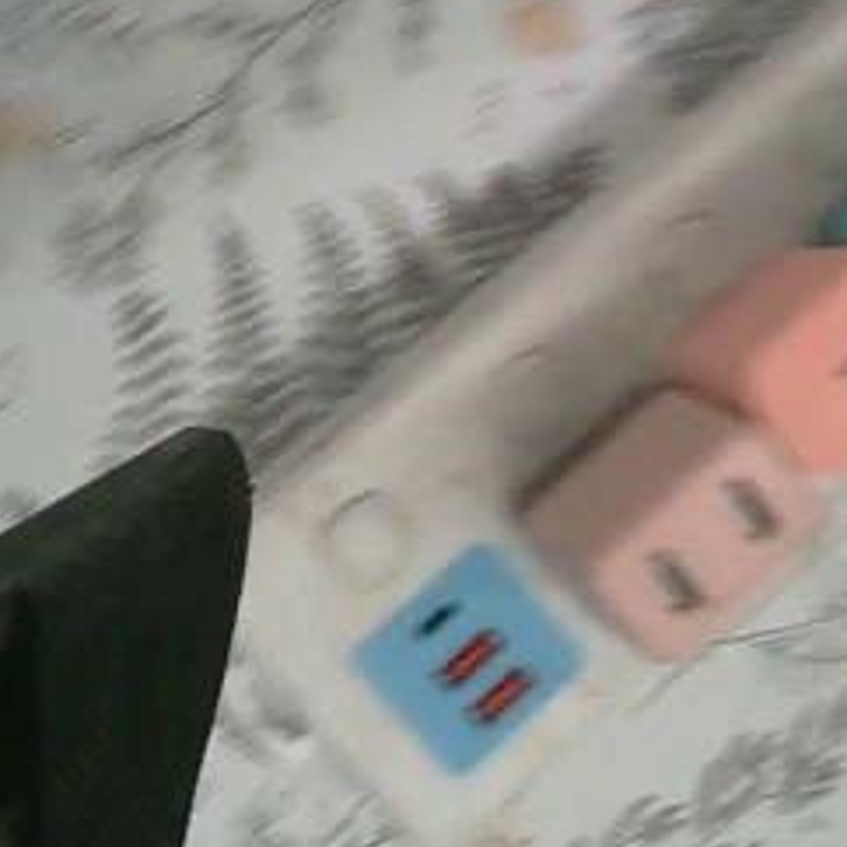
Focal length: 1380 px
### If the aim is to nudge the bare blue socket so it ends up nearer the dusty pink plug at pixel (666, 516), should the gripper contact the bare blue socket on its left or right side from the camera's perspective?
left

### Someone told to hand over the right one of the salmon plug at pixel (845, 355) and the dusty pink plug at pixel (666, 516), as seen in this photo, gives the salmon plug at pixel (845, 355). Was that wrong?
no

### In pixel coordinates where y counts downward from the top row, which of the dusty pink plug at pixel (666, 516) or the bare blue socket has the larger y value?
the bare blue socket

### To crop the bare blue socket out of the photo while keeping the salmon plug at pixel (845, 355), which edge should you trim from: top or bottom?
bottom

### Suppose the image were accidentally flipped horizontally. Would the salmon plug at pixel (845, 355) then show up to the left or right of the bare blue socket?
left

### If you crop this photo from the top edge downward, is the dusty pink plug at pixel (666, 516) the last of the two to be cut away, compared with the salmon plug at pixel (845, 355)?
yes

